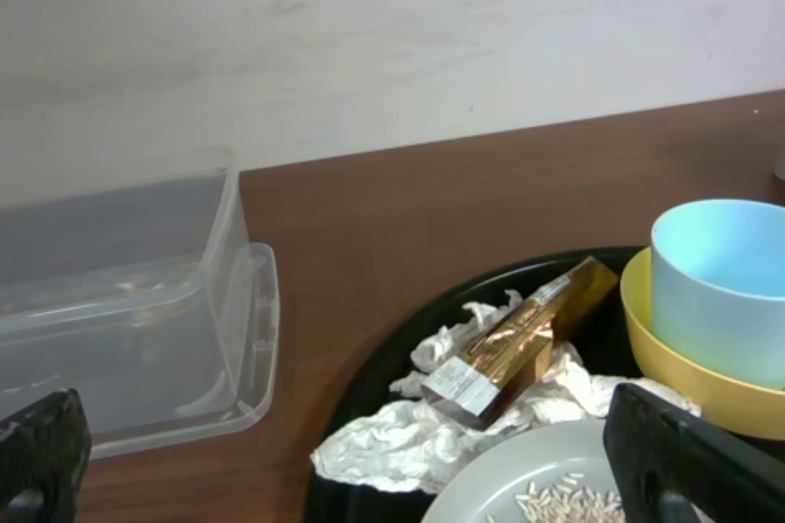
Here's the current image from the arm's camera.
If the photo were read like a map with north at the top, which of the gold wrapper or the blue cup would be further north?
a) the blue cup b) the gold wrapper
a
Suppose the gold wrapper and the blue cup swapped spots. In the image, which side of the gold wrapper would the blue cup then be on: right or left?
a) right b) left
b
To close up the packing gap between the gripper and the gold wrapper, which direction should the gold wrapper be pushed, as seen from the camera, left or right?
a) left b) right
a
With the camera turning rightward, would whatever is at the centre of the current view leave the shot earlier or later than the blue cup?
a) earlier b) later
a
